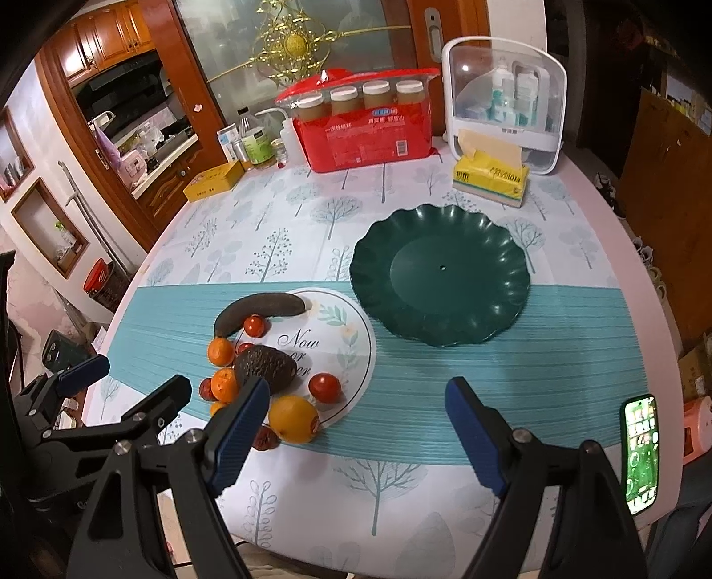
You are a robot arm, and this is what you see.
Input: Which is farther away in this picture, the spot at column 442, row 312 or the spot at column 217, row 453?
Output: Probably the spot at column 442, row 312.
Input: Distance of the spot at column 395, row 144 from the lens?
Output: Estimated at 19.9 inches.
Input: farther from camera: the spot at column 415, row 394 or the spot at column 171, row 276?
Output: The spot at column 171, row 276 lies farther out.
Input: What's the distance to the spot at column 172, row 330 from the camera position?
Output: 15.7 inches.
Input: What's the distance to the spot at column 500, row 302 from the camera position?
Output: Estimated at 11.6 inches.
